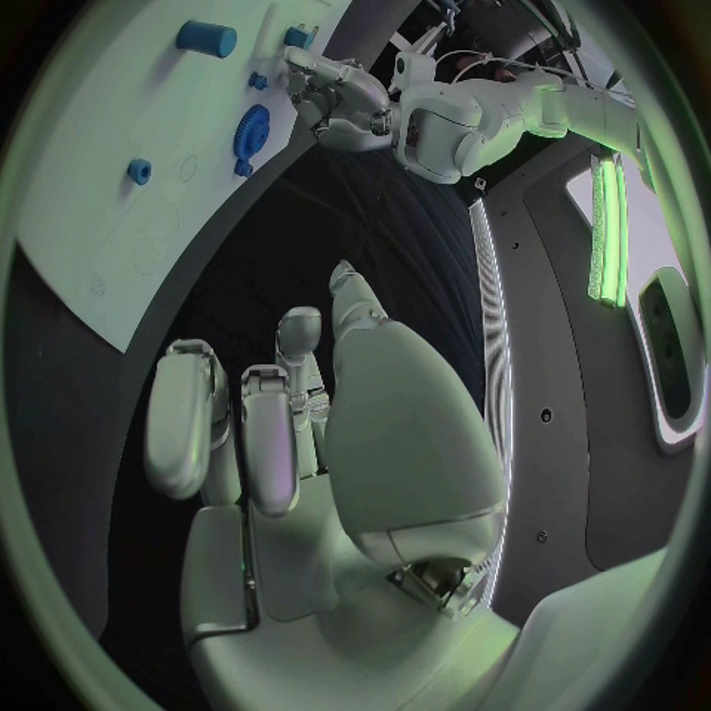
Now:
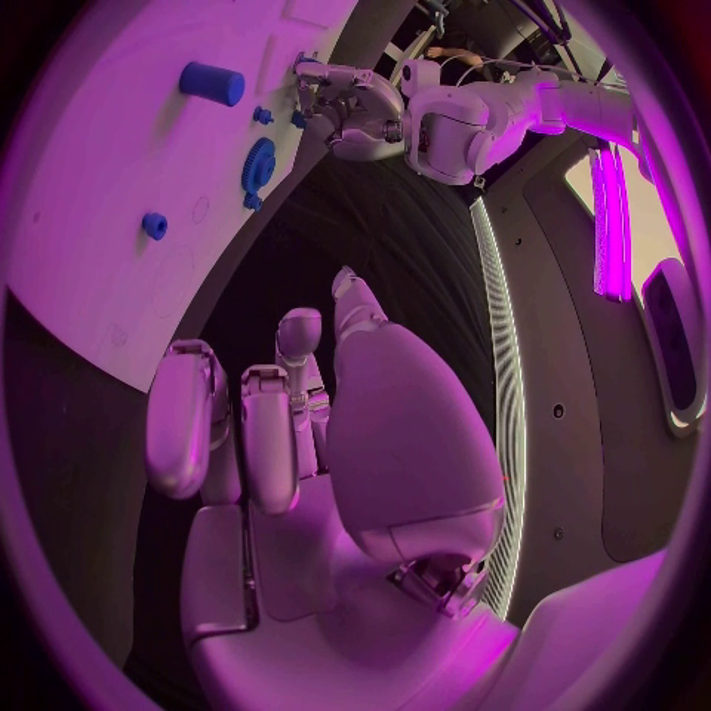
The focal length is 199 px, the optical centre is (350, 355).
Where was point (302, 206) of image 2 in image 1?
[299, 187]
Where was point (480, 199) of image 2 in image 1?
[480, 200]
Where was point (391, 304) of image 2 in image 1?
[385, 295]
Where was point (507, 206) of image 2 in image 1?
[506, 211]
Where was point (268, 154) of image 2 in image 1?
[262, 121]
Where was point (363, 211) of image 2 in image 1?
[360, 198]
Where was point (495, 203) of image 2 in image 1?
[495, 206]
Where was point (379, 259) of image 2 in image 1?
[374, 248]
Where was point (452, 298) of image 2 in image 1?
[446, 295]
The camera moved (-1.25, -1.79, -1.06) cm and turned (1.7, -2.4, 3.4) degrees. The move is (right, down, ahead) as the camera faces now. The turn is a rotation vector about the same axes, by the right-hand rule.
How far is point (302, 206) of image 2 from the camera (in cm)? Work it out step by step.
In image 1: (299, 187)
Lens distortion: too large to triangulate
Estimated depth ≈ 64.5 cm
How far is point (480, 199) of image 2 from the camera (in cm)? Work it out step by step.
In image 1: (480, 200)
Lens distortion: too large to triangulate
Estimated depth ≈ 214.7 cm
